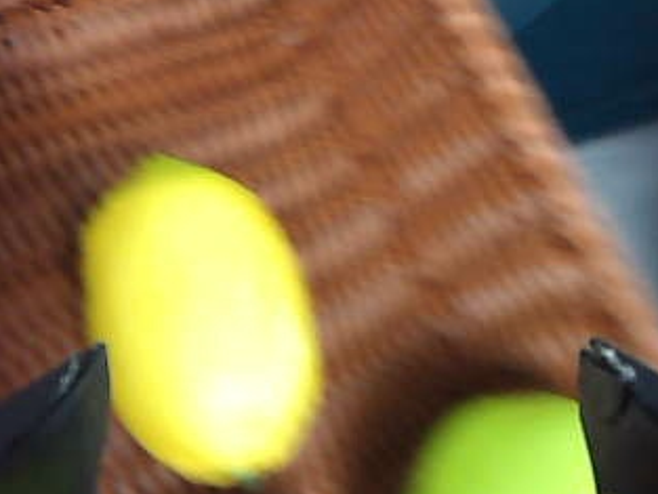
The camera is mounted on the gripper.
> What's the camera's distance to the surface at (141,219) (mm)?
About 231 mm from the camera.
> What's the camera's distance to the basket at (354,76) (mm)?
About 298 mm from the camera.
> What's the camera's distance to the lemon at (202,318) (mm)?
About 223 mm from the camera.
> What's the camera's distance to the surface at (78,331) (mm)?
About 267 mm from the camera.
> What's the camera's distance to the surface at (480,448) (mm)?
About 232 mm from the camera.
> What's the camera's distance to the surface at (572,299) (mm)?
About 264 mm from the camera.
